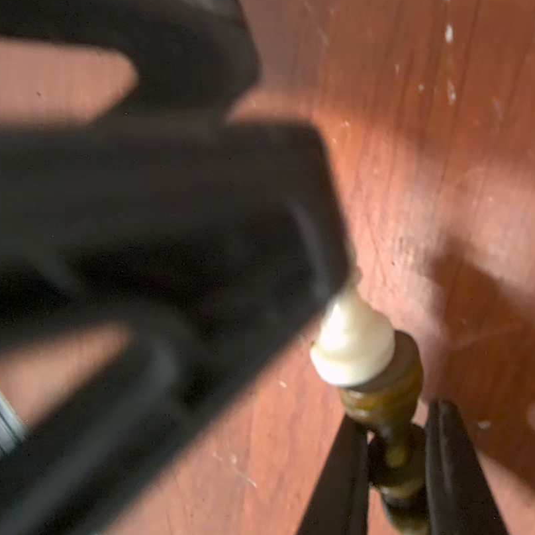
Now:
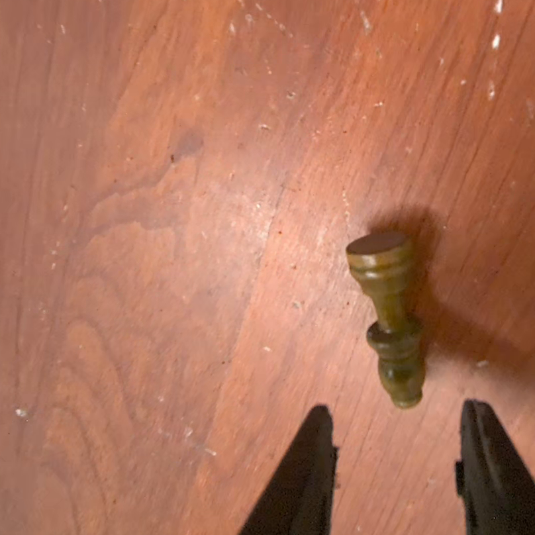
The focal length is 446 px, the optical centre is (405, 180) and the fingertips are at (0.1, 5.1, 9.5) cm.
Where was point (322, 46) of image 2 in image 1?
[292, 71]
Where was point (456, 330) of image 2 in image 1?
[449, 381]
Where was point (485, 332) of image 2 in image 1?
[483, 385]
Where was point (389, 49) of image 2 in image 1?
[346, 64]
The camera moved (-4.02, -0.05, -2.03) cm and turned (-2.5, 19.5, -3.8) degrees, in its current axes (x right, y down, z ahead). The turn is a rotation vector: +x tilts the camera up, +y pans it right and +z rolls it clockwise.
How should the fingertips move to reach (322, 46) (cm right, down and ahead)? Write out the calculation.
Same point in image 1: (292, 71)
Lens distortion: small
Corrected for the turn = (292, 71) rotated by (2.5, -19.5, 3.8) degrees = (115, 16)
Parallax in x = 115 − 322 = -207 px
Pixels from centre = 115 − 405 = -290 px
Depth = (focal length × move right − pixels from centre × move ahead) / parallax = (446 × (-4.02) − (-290) × (-2.03)) / (-207) = (-1792.92 − 588.7) / (-207) = -2381.62 / (-207) = 11.5 cm
Right of the camera ≈ -2.2 cm
Down from the camera ≈ -3.2 cm
From the fingertips = (right, down, depth) − fingertips = (-2.2, -3.2, 11.5) − (0.1, 5.1, 9.5) = (-2.3, -8.3, 2.0) cm
Between the fingers? no
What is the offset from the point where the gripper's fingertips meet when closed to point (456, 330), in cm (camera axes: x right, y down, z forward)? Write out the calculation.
Same point in image 1: (449, 381)
Lens distortion: small
Corrected for the turn = (449, 381) rotated by (2.5, -19.5, 3.8) degrees = (282, 361)
Parallax in x = 282 − 456 = -174 px
Pixels from centre = 282 − 405 = -123 px
Depth = (focal length × move right − pixels from centre × move ahead) / parallax = (446 × (-4.02) − (-123) × (-2.03)) / (-174) = (-1792.92 − 249.69) / (-174) = -2042.61 / (-174) = 11.7 cm
Right of the camera ≈ 1.3 cm
Down from the camera ≈ 3.7 cm
From the fingertips = (right, down, depth) − fingertips = (1.3, 3.7, 11.7) − (0.1, 5.1, 9.5) = (1.2, -1.4, 2.2) cm
Between the fingers? no
